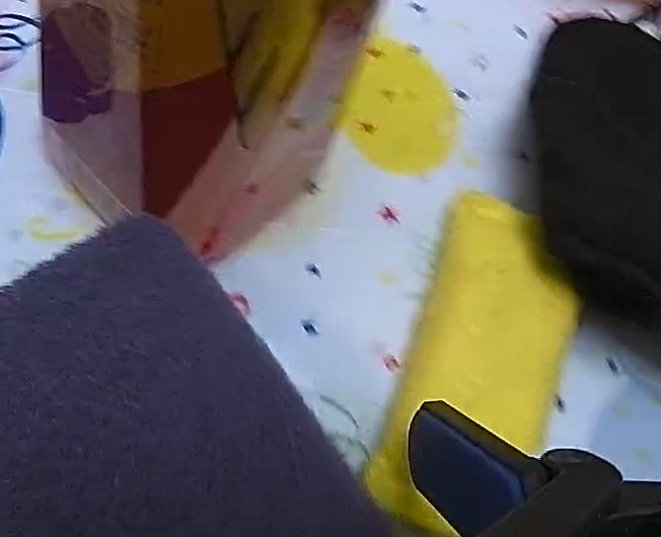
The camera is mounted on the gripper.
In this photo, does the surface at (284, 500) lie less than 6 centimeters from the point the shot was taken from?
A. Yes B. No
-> B
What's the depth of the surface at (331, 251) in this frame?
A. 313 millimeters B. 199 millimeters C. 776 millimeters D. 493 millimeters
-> B
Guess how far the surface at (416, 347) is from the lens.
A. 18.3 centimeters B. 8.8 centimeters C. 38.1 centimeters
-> A
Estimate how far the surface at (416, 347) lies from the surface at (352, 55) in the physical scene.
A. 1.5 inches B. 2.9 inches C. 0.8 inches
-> B
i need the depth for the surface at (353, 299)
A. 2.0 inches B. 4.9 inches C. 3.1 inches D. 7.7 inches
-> D
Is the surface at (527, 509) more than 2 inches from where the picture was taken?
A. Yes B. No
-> A
